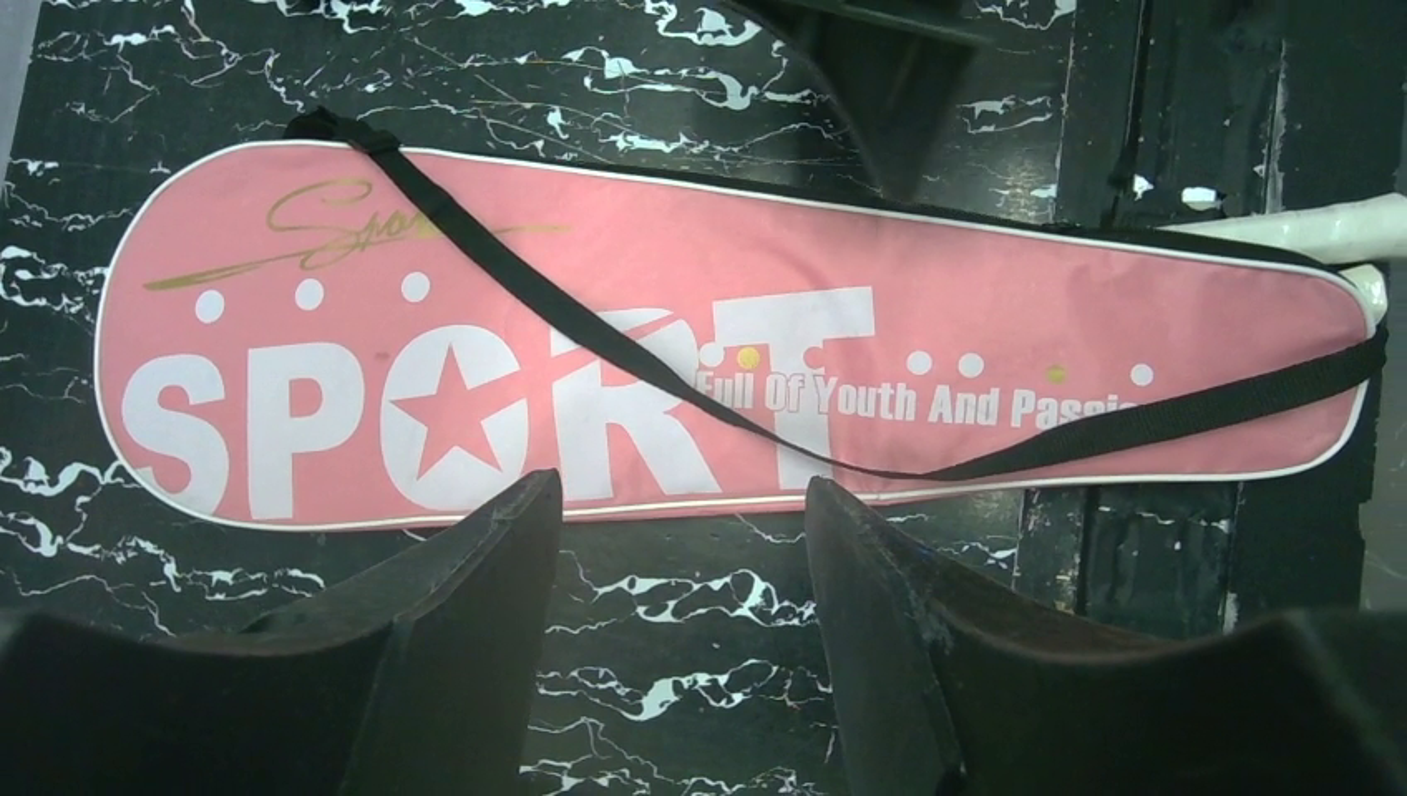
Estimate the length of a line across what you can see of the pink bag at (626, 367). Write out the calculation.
True size ≈ 68.1 cm
Edges: (105, 293), (1311, 465)
Size in the image = √((1311 - 105)² + (465 - 293)²) = 1218 px
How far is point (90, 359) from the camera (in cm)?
48.3
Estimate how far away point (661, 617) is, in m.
0.398
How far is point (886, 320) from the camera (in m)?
0.360
